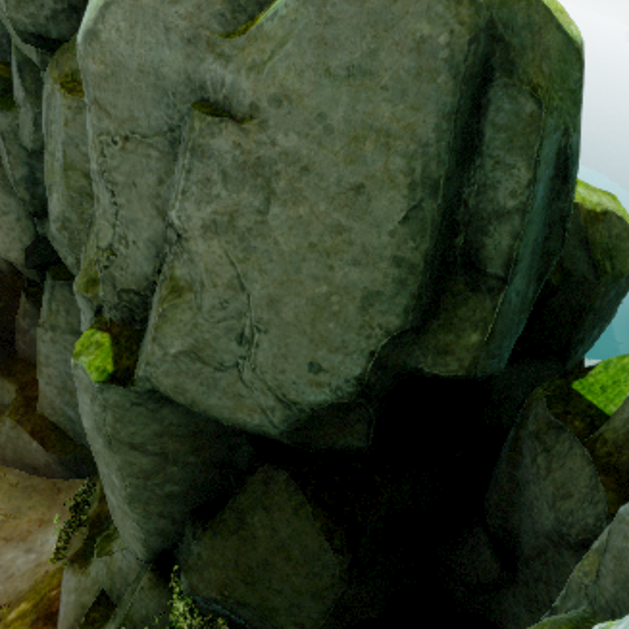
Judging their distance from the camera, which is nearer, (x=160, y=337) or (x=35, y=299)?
(x=160, y=337)

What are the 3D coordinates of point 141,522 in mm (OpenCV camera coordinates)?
(-2532, 3070, 8883)

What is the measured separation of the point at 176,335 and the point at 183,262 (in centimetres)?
80

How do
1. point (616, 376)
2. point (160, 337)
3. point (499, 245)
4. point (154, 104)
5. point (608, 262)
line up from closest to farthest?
point (499, 245), point (154, 104), point (160, 337), point (616, 376), point (608, 262)

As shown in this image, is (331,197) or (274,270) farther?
(274,270)

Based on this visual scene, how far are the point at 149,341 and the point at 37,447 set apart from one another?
15443mm

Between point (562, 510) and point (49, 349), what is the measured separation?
1691 centimetres

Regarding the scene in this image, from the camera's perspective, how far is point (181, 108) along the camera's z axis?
635cm

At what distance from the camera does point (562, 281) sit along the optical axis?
30.5ft

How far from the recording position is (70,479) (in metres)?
20.5

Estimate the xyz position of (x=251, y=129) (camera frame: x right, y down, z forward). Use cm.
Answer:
(-56, -165, 575)

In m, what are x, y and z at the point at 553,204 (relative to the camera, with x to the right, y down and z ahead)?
(2.50, -1.12, 6.48)

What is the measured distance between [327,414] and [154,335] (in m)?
2.11

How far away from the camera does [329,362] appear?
633 centimetres

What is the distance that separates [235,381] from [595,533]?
4.21 meters

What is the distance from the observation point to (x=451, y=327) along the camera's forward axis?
21.0 feet

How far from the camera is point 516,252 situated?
602 centimetres

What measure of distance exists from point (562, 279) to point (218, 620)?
7.08 metres

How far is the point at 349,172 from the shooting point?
564cm

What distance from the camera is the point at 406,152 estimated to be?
17.8 ft

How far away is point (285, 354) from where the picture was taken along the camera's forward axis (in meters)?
6.44

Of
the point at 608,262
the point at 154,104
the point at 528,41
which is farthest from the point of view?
the point at 608,262

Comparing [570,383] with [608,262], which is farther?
[608,262]
